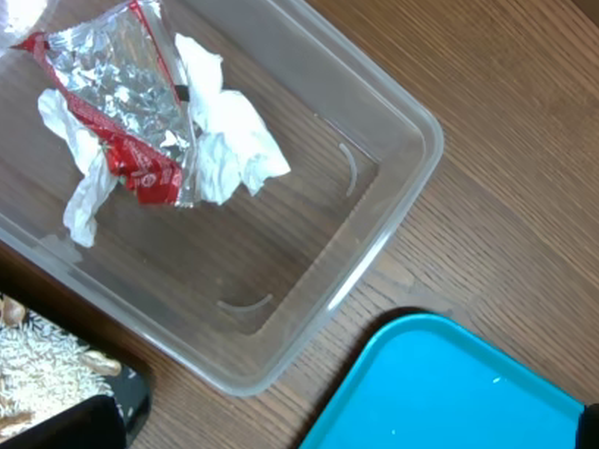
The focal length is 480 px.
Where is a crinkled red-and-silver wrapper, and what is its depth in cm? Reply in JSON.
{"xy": [109, 59], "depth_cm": 27.1}
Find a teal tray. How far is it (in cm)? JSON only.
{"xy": [442, 435], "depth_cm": 36.5}
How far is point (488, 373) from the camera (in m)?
0.370
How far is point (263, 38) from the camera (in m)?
0.318
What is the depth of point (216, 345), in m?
0.339
